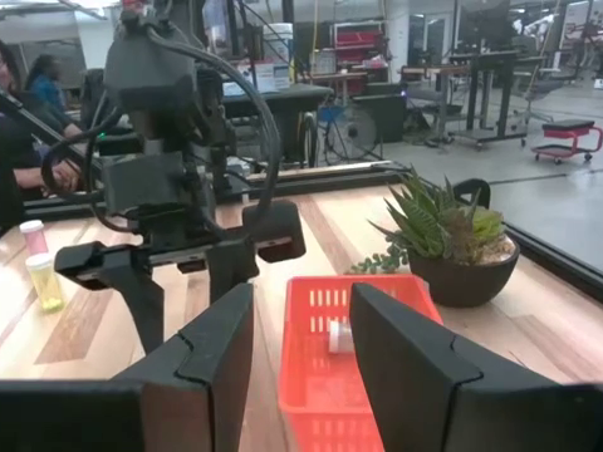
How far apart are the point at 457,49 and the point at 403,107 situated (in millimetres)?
698

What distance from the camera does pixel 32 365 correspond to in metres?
0.346

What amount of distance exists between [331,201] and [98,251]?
0.487 metres

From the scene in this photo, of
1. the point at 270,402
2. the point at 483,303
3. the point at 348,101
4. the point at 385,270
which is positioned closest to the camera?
the point at 270,402

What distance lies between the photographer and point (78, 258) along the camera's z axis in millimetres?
287

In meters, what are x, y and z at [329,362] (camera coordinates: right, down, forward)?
(0.023, 0.115, 0.347)

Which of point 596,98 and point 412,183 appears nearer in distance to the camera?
point 412,183

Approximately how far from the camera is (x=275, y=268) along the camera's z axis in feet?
1.663

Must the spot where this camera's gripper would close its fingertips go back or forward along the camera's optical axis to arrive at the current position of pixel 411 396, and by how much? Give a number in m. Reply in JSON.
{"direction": "back", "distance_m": 0.036}

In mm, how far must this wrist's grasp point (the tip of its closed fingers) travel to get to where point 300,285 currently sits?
253

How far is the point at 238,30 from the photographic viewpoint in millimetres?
1256

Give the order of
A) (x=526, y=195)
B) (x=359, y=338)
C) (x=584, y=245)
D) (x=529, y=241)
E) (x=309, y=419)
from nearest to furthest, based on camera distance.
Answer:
1. (x=359, y=338)
2. (x=309, y=419)
3. (x=529, y=241)
4. (x=584, y=245)
5. (x=526, y=195)

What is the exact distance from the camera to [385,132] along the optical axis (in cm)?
357.9

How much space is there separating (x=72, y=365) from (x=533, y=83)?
4187 millimetres

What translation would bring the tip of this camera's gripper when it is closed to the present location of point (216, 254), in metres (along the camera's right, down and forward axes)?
(-0.060, 0.001, 0.172)

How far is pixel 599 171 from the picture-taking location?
3.187 m

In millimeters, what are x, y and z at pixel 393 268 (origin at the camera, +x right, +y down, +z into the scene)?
(102, 47, 467)

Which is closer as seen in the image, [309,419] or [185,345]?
[185,345]

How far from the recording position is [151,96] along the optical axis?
0.832ft

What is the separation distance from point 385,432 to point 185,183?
0.212m

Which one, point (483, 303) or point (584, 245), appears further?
point (584, 245)

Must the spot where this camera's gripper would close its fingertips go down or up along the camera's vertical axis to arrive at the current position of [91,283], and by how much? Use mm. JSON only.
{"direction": "down", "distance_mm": 27}

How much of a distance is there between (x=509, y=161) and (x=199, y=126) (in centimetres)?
365.0

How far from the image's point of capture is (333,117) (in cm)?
344.5

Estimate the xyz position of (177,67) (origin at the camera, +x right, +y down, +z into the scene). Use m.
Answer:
(-0.080, -0.103, 0.258)

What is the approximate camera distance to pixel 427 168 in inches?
131.84

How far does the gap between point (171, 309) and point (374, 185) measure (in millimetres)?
504
